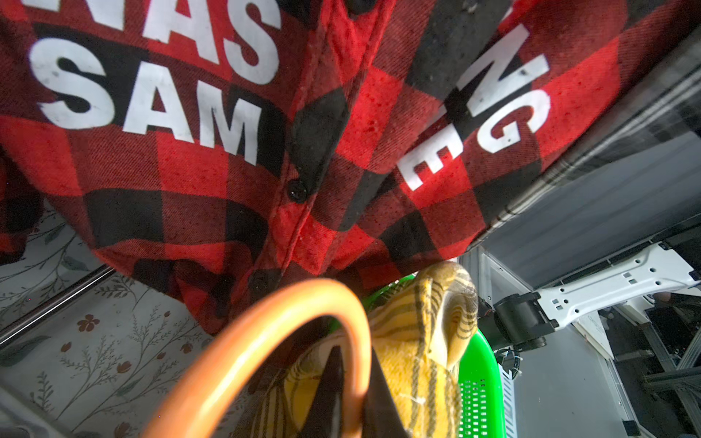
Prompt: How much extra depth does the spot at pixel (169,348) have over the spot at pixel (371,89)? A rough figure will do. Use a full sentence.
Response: Depth-wise, the spot at pixel (169,348) exceeds the spot at pixel (371,89) by 19 centimetres.

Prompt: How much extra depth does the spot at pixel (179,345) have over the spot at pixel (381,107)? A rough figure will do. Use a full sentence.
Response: Depth-wise, the spot at pixel (179,345) exceeds the spot at pixel (381,107) by 19 centimetres.

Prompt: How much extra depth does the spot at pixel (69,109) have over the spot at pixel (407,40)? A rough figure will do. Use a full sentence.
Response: Depth-wise, the spot at pixel (69,109) exceeds the spot at pixel (407,40) by 3 centimetres.

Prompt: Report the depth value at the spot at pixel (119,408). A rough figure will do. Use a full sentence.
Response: The z-distance from the camera to the spot at pixel (119,408) is 24 centimetres.

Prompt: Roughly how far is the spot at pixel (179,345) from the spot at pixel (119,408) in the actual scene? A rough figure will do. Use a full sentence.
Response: In the real scene, the spot at pixel (179,345) and the spot at pixel (119,408) are separated by 6 centimetres, point to point.

